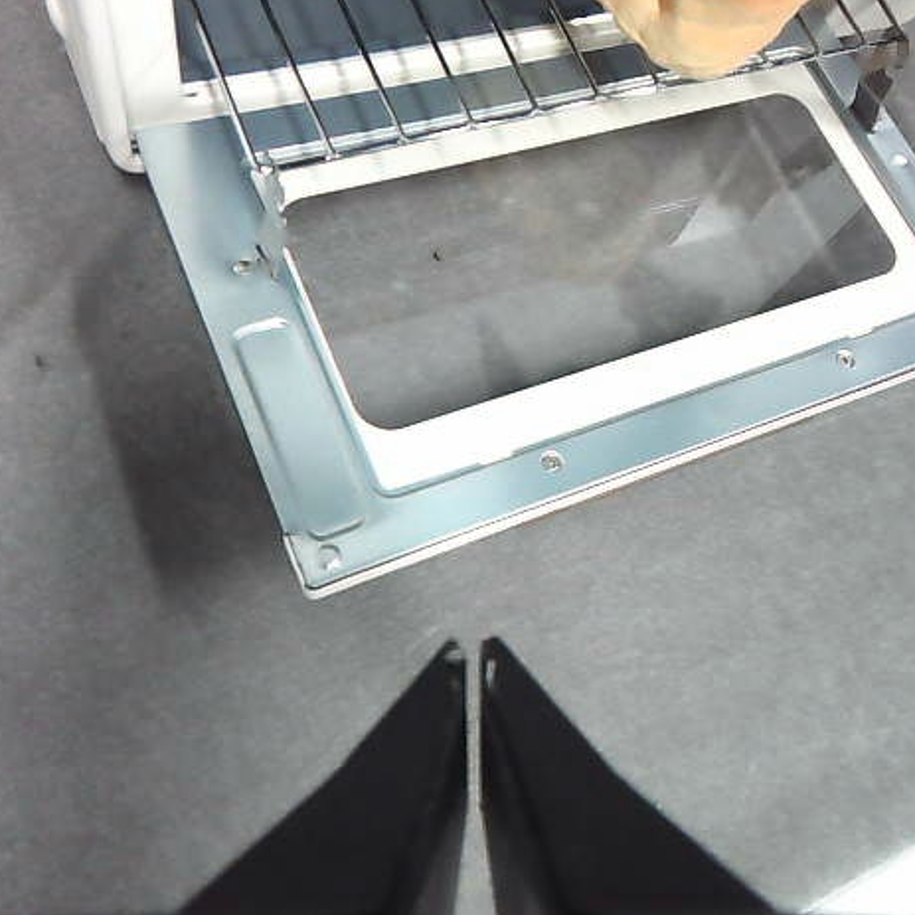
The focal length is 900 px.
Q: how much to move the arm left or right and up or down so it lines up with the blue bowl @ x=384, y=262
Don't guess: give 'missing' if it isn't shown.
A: missing
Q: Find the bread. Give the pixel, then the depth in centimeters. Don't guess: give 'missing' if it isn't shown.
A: x=696, y=16, 28.1 centimeters
